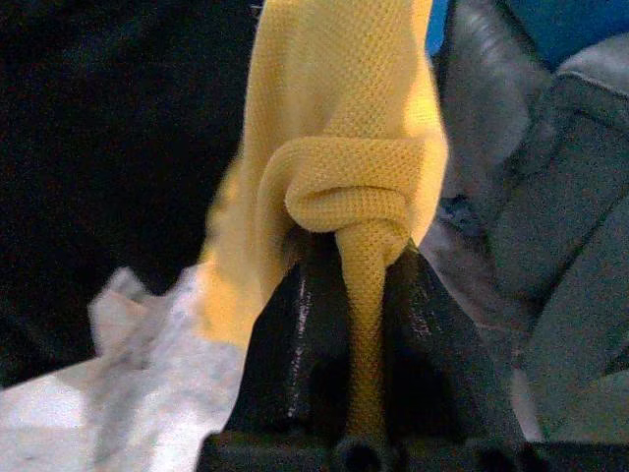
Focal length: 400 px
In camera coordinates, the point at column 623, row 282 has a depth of 45.4 cm.
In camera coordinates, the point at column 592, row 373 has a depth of 48.2 cm.
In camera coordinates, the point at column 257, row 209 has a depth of 9.2 cm.
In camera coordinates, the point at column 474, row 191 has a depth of 85.2 cm.
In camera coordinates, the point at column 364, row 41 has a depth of 6.8 cm.
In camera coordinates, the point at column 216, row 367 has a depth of 80.1 cm.
